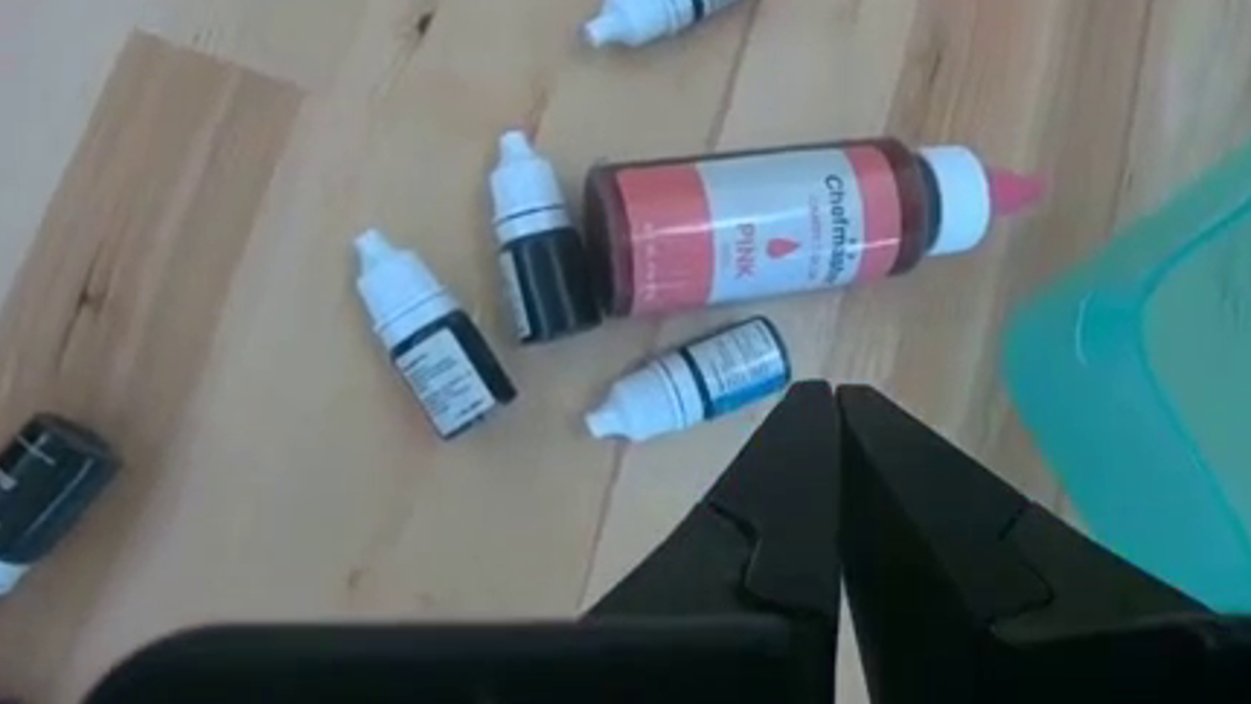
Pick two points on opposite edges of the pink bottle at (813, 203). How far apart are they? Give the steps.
Physical size ≈ 3.3 cm
Opposite edges: (808, 147), (822, 289)
Size in pixels = √((822 - 808)² + (289 - 147)²) = 143 px
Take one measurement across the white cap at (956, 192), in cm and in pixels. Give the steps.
Physical size ≈ 2.6 cm
Opposite edges: (953, 147), (962, 251)
Size in pixels = √((962 - 953)² + (251 - 147)²) = 104 px
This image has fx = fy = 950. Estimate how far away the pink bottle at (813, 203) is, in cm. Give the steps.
Distance = focal length · physical size / size in pixels = 950 · 3.3 / 143 = 21.9 cm
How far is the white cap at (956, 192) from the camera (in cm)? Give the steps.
Distance = focal length · physical size / size in pixels = 950 · 2.6 / 104 = 23.8 cm
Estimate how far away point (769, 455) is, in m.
0.09
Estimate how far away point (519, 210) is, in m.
0.21
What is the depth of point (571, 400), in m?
0.23
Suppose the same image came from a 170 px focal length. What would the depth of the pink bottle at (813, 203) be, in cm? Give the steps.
Distance = focal length · physical size / size in pixels = 170 · 3.3 / 143 = 3.9 cm
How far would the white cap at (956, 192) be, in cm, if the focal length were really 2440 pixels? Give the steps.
Distance = focal length · physical size / size in pixels = 2440 · 2.6 / 104 = 61.0 cm
